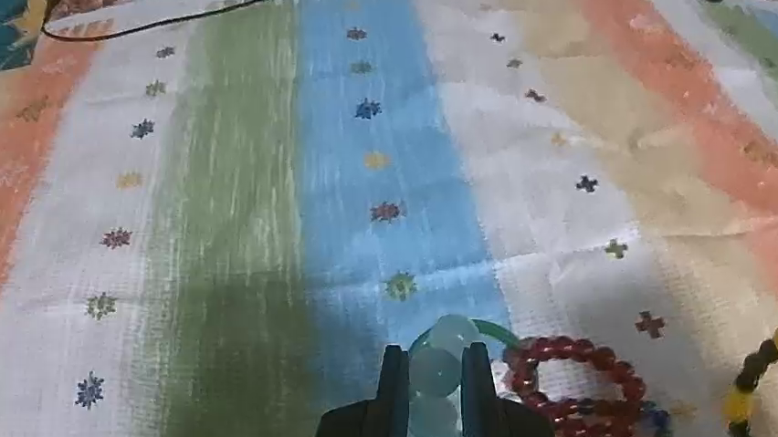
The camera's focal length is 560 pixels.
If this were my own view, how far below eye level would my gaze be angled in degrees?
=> 48°.
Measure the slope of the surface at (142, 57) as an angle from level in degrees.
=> 0°.
